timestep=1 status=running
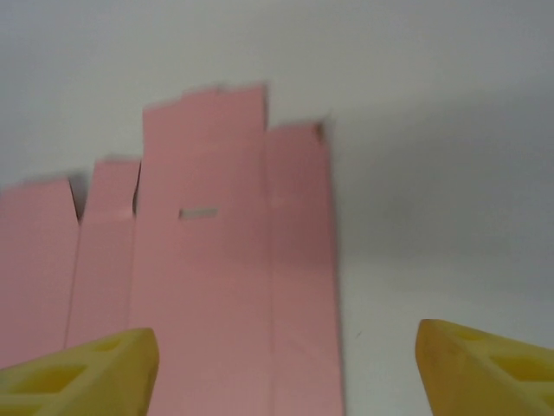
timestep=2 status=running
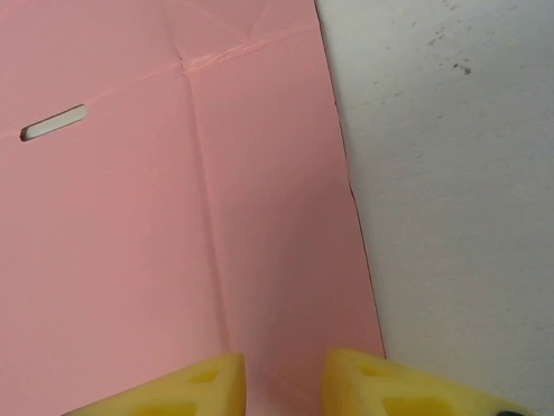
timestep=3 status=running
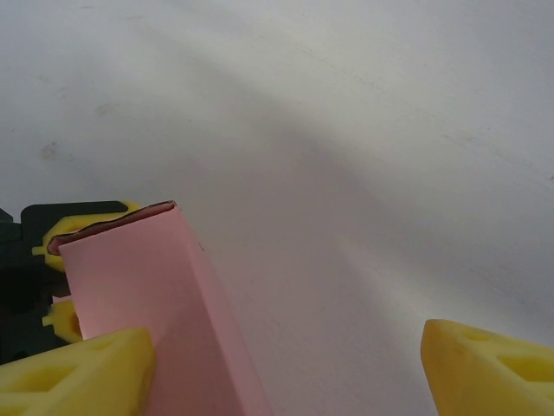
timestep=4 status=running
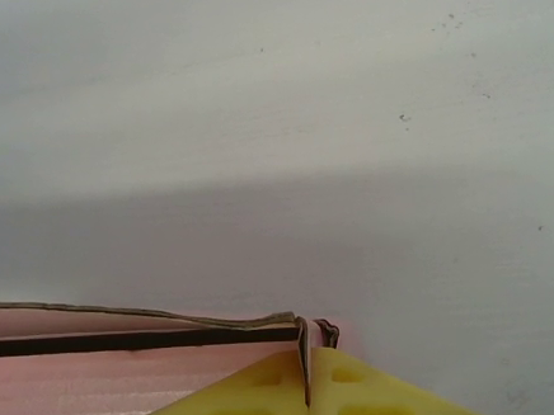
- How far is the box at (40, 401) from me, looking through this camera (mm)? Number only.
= 224
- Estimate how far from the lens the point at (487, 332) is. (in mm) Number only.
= 197
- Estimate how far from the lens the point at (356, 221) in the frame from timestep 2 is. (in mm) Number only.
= 88
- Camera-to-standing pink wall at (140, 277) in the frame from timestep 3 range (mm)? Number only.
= 103
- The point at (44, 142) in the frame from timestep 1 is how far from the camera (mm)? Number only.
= 277
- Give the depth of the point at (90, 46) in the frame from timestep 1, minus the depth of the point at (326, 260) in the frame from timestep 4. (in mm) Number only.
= 65
